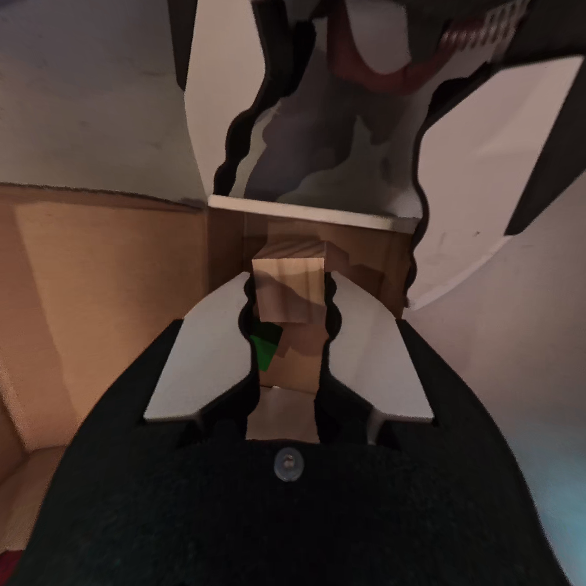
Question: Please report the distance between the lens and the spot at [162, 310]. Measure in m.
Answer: 0.130 m

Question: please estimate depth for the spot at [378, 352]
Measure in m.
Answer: 0.078 m

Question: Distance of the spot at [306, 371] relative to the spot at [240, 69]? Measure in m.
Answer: 0.189 m

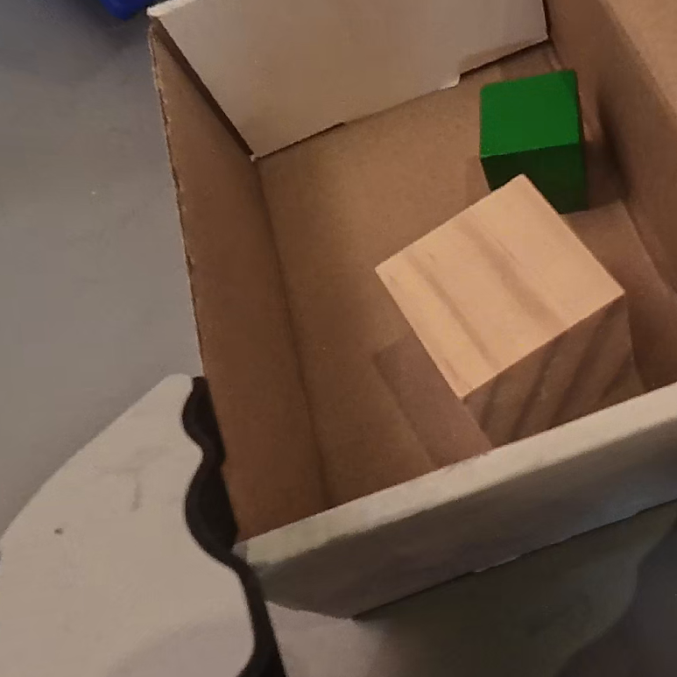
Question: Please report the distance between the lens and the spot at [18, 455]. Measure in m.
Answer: 0.229 m

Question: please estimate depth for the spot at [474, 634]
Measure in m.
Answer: 0.148 m

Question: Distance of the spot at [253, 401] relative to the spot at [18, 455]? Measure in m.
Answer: 0.101 m

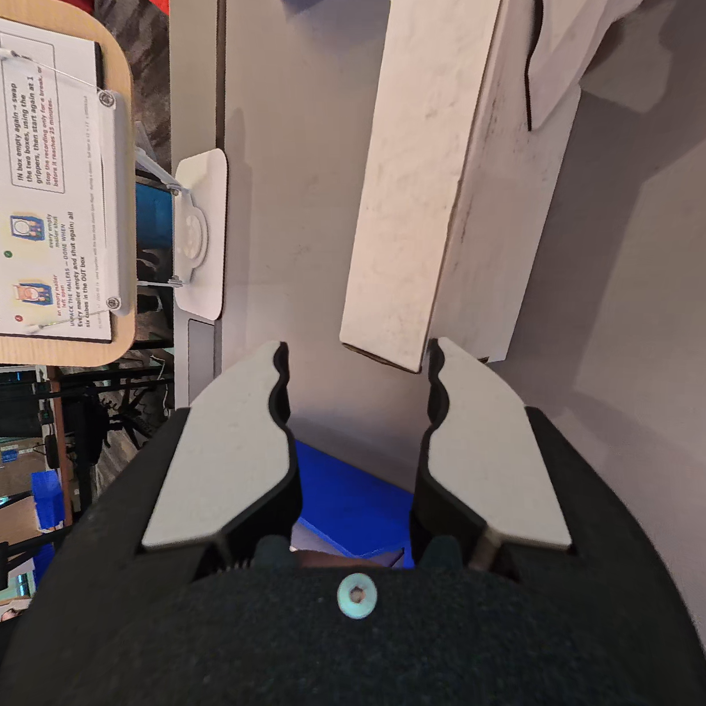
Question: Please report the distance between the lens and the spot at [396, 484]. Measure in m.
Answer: 0.285 m

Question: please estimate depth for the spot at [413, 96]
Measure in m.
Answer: 0.136 m

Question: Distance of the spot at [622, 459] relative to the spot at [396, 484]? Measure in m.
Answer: 0.165 m

